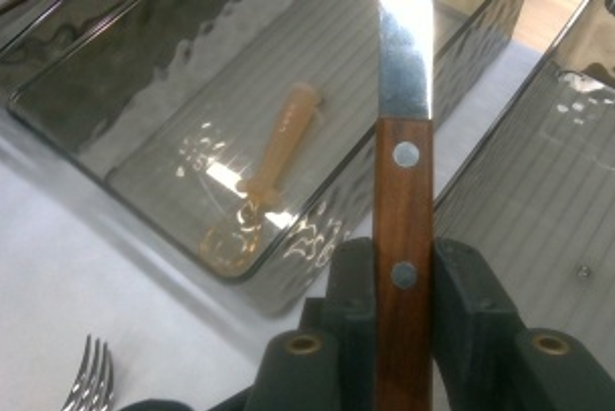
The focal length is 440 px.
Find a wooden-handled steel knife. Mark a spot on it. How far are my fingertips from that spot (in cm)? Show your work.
Where the fingertips would meet: at (398, 276), depth ≈ 11.2 cm
Wooden-handled steel knife: at (401, 203), depth ≈ 8.7 cm
Forward = object depth - fingertip depth = 8.7 - 11.2 = -2.5 cm
Right of the fingertips ≈ -0.1 cm
Down from the fingertips ≈ -1.6 cm
Total distance = sqrt(forward^2 + right^2 + down^2) = sqrt((-2.5)^2 + (-0.1)^2 + (-1.6)^2) = 3.0 cm
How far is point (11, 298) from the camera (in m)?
0.248
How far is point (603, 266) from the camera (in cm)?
24.4
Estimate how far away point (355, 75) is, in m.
0.297
